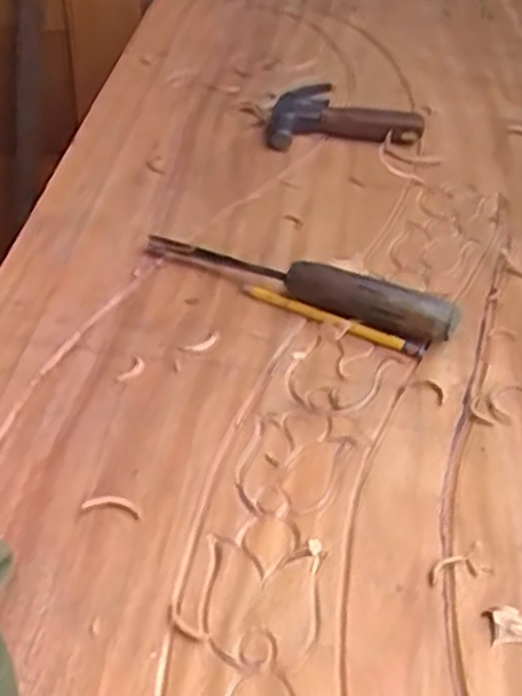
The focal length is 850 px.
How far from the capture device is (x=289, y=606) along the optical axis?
1.432 ft

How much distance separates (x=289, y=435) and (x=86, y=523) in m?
0.137

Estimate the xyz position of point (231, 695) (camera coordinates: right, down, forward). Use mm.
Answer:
(-14, 168, 397)

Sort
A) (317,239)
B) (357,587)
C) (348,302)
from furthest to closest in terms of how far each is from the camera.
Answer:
(317,239)
(348,302)
(357,587)

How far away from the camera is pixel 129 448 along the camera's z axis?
52.0 centimetres

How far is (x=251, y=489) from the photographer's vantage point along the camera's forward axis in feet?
1.631

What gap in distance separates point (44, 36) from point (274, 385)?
109.0 cm

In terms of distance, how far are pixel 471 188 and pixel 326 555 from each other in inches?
17.38

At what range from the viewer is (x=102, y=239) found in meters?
0.674

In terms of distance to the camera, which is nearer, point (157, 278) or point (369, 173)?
point (157, 278)

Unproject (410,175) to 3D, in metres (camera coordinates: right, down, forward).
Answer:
(0.138, -0.157, 0.786)

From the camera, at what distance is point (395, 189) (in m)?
0.757

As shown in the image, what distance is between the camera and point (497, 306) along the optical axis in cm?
64.6

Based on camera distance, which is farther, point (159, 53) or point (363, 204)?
point (159, 53)

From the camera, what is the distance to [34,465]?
1.633 ft

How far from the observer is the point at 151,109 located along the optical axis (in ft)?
2.777

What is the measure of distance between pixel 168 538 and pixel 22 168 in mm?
1194

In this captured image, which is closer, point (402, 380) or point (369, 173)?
point (402, 380)

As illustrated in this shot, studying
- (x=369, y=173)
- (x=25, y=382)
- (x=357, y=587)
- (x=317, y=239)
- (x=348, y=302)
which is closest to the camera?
(x=357, y=587)

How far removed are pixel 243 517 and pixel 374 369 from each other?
0.527 ft

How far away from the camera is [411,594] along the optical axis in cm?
44.5

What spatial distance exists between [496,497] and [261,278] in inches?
9.52

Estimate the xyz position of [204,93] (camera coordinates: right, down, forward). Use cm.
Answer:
(-5.7, -25.7, 88.6)
